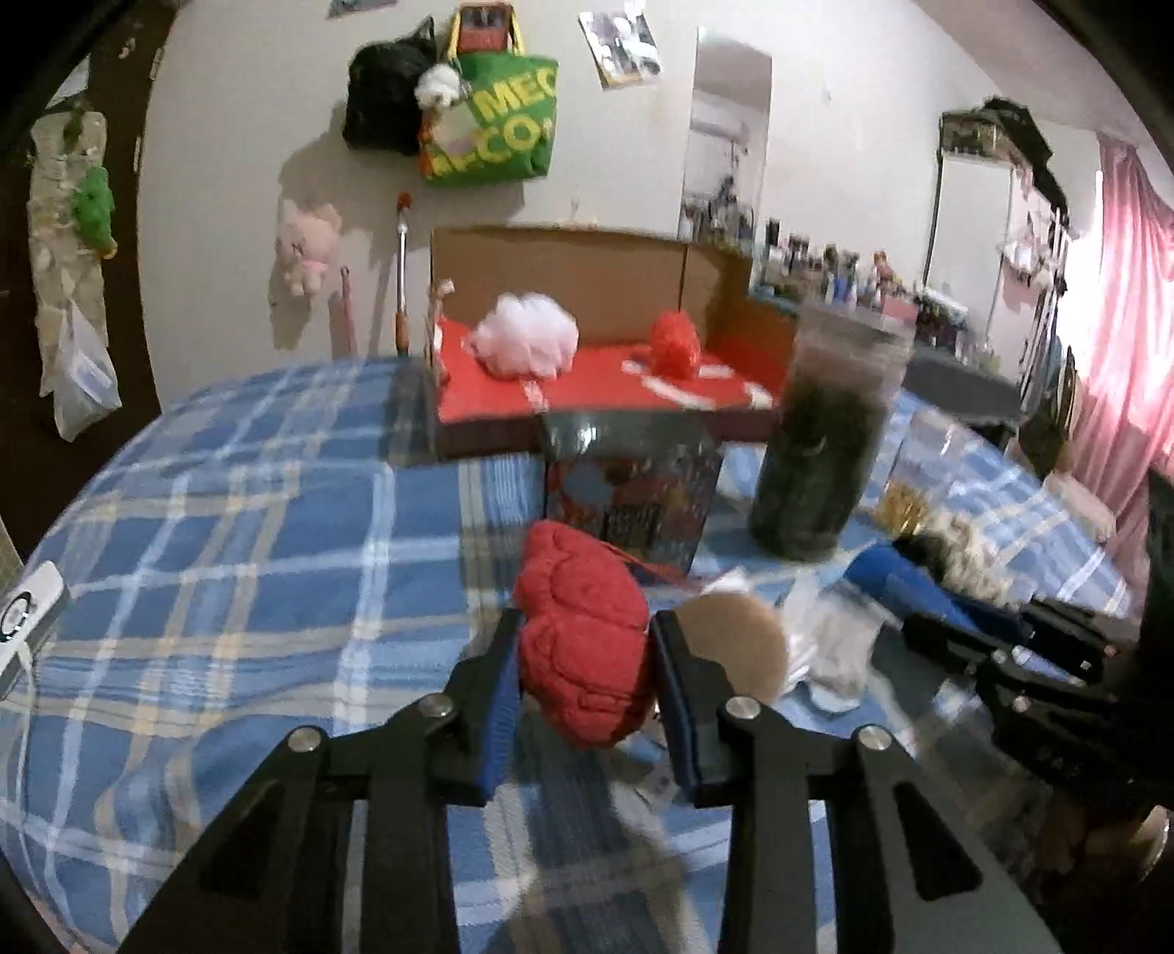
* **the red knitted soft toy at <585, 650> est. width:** 3.3 centimetres
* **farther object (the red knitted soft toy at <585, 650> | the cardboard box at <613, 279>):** the cardboard box
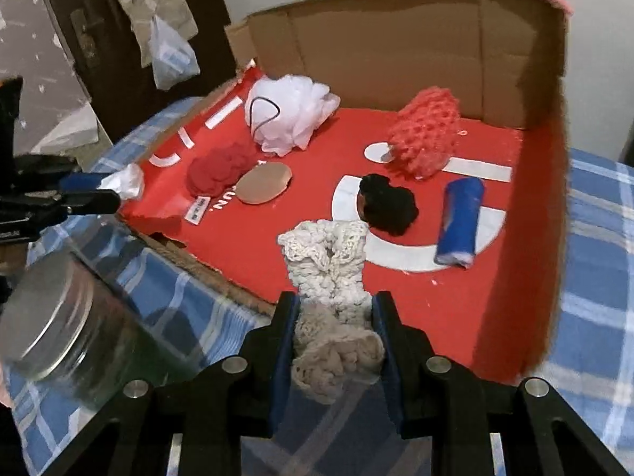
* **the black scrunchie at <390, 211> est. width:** 4.3 centimetres
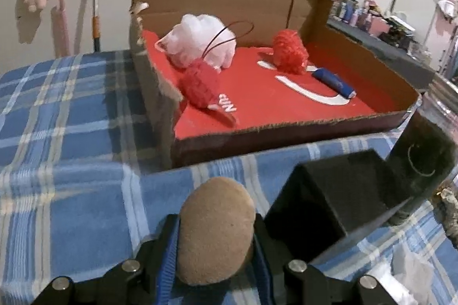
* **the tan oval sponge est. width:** 3.4 centimetres
